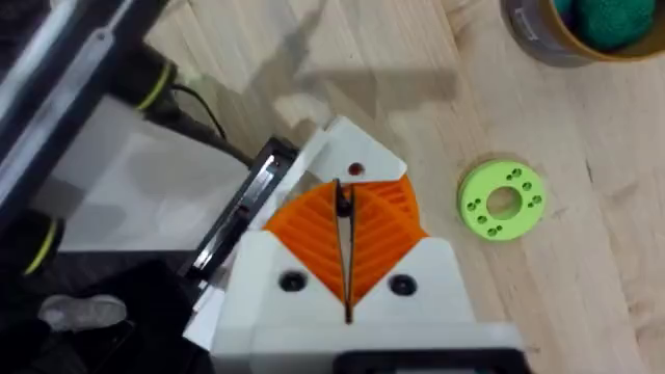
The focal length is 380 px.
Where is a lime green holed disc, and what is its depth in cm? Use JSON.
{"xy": [502, 226], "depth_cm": 40.8}
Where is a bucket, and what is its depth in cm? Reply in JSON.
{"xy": [543, 35], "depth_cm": 31.7}
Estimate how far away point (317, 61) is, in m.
0.386
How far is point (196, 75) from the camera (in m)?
0.391
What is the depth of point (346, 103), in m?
0.396
